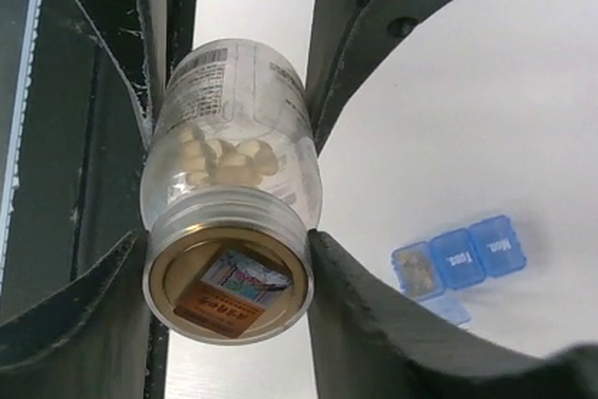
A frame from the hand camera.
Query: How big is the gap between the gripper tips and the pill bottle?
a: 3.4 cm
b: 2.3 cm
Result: b
